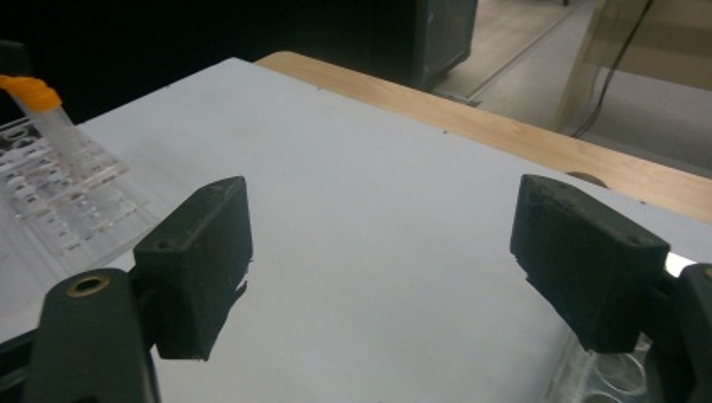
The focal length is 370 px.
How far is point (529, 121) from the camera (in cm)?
166.5
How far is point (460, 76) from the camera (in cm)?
201.9
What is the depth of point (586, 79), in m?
1.344
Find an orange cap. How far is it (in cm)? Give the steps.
Position in the image: (27, 88)
Edges: (22, 101), (38, 79)
Apparent size = √((38 − 22)² + (101 − 79)²) = 27 px
Real size ≈ 2.1 cm
Depth = focal length × real size / apparent size = 370 × 2.1 / 27 = 28.8 cm
